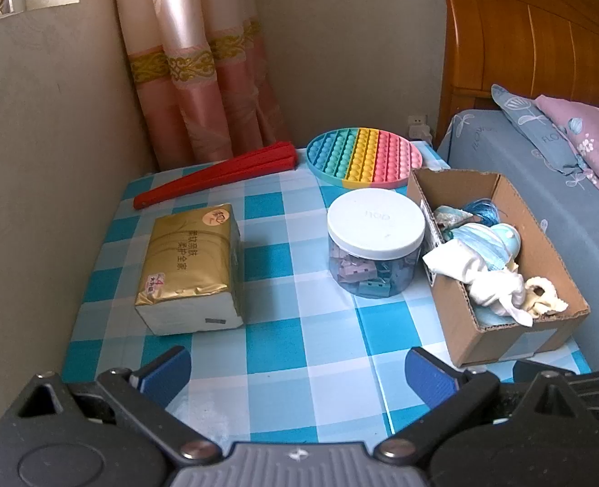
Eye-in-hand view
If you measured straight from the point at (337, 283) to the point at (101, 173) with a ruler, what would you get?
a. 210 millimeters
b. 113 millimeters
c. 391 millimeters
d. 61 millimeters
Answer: c
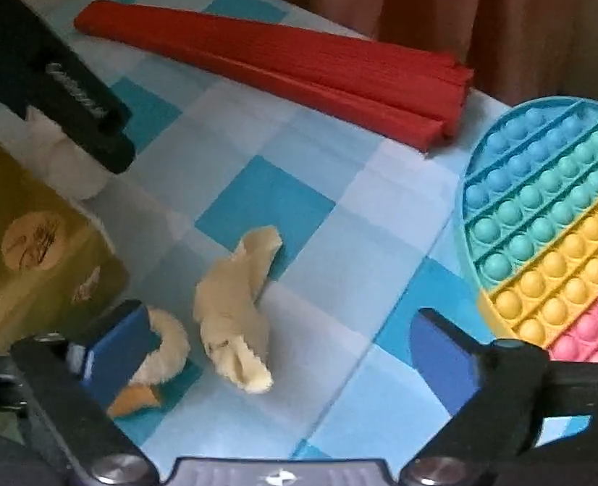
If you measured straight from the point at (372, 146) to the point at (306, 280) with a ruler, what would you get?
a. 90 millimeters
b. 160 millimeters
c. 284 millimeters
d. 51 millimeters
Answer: a
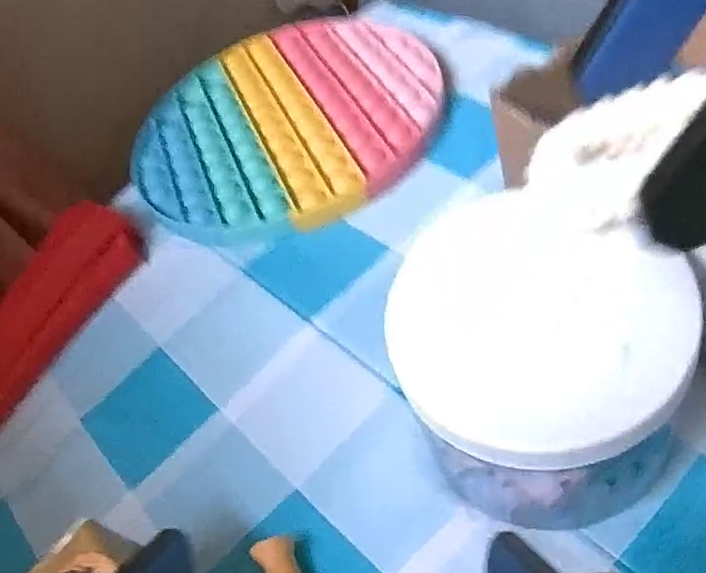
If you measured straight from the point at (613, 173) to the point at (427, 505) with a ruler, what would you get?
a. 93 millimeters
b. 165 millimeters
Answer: b
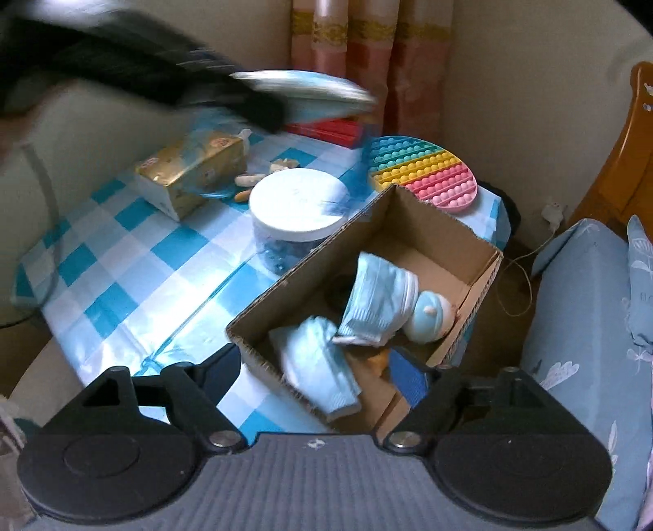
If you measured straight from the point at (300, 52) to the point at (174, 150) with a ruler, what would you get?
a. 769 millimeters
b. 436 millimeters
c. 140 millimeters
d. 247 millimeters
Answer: b
